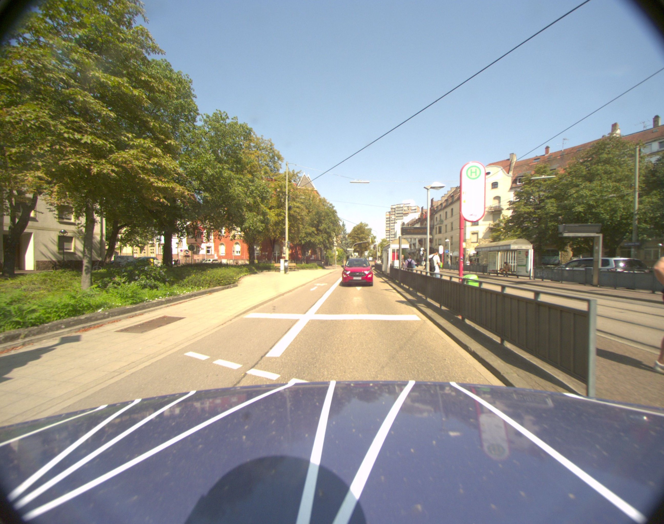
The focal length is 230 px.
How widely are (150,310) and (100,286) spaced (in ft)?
10.8

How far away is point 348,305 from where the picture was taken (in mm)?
9254

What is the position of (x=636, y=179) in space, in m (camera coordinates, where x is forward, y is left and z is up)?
(20.14, -26.21, 7.36)

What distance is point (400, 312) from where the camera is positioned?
7.96 m

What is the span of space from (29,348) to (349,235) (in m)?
67.4

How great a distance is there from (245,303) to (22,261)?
27.0 metres

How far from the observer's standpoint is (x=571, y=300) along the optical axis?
10.7m

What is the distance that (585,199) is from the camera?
20.4 m

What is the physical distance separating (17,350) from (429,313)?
30.0 ft

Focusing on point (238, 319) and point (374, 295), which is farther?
point (374, 295)

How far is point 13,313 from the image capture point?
4.72 meters

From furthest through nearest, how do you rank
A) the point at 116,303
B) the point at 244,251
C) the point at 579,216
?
the point at 244,251 → the point at 579,216 → the point at 116,303

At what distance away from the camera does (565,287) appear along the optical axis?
44.7 feet

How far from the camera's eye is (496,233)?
4313cm

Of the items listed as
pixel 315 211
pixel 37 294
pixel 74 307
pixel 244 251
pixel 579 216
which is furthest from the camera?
pixel 244 251

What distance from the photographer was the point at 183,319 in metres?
6.30

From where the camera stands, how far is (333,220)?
33742 millimetres

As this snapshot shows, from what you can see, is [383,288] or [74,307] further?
[383,288]

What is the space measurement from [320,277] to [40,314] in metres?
16.0

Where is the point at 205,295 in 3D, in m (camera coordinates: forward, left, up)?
(8.92, 4.88, -1.19)

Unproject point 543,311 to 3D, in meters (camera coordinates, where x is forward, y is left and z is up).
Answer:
(8.32, -7.49, -1.68)

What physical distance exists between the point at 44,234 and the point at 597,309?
38887 millimetres

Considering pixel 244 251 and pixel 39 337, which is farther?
pixel 244 251
